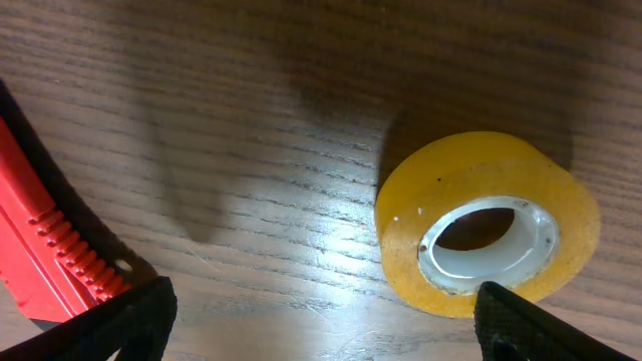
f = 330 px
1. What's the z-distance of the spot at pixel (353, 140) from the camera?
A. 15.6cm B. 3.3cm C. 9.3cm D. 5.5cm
C
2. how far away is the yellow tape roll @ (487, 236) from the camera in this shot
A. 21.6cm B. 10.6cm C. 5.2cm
B
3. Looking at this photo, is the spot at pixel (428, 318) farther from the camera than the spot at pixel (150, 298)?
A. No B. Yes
B
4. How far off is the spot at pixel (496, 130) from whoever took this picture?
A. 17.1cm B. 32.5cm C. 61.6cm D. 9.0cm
D
